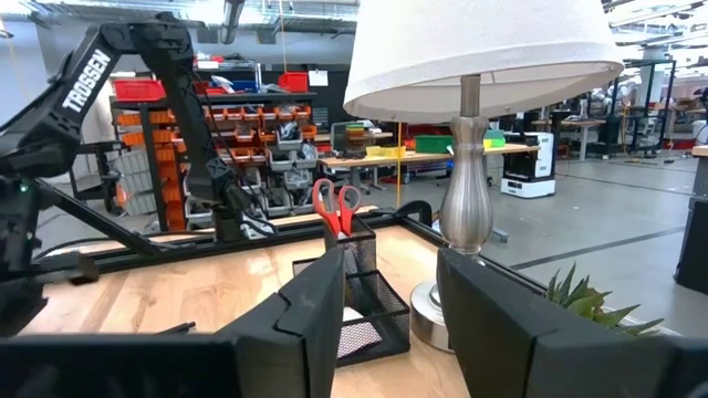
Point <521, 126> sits 4.14 metres from the camera.
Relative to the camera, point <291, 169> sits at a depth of 2.29 metres.
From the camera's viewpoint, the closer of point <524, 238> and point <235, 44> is point <524, 238>.
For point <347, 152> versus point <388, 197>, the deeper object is point <388, 197>.
